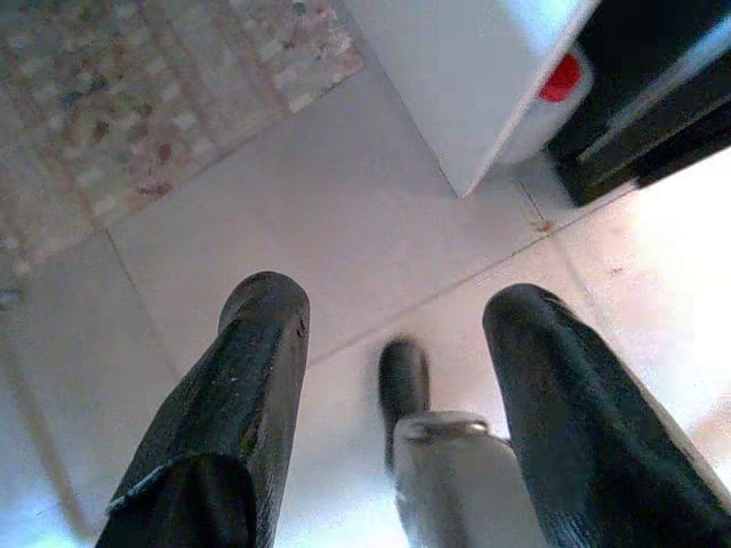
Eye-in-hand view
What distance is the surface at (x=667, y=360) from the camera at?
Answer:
25.3 in
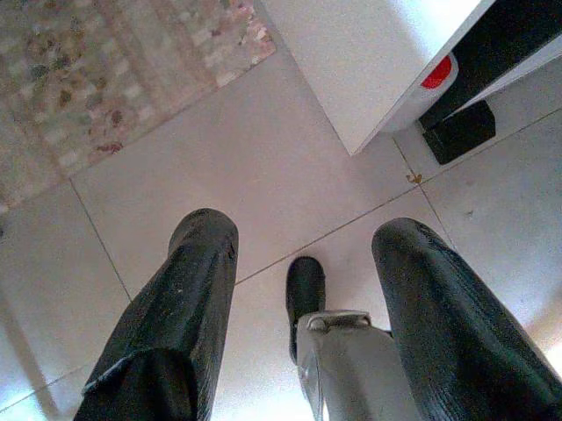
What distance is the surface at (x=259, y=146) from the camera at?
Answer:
26.8 in
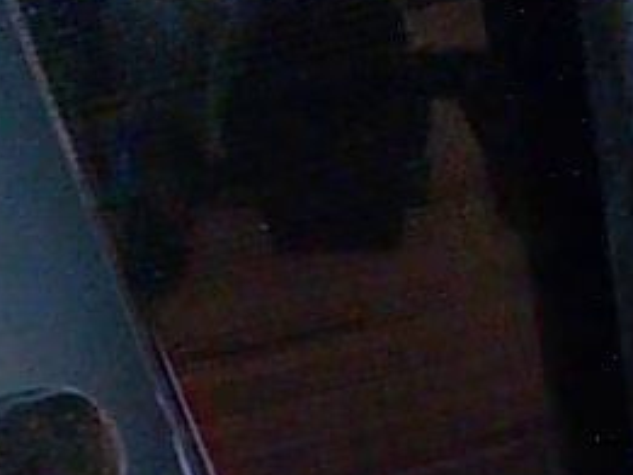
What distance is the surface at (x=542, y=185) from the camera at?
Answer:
3.9 in
